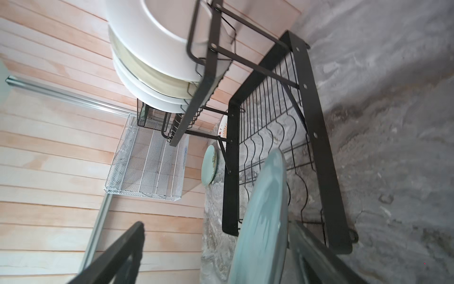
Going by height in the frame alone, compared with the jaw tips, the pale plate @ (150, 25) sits higher.
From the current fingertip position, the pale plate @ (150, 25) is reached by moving 8.1 centimetres left, 11.9 centimetres up and 18.5 centimetres forward.
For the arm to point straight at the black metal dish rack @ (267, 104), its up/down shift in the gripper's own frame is 3.8 centimetres down.
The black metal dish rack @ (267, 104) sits 47.7 centimetres from the camera.
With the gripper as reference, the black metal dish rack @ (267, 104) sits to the right.
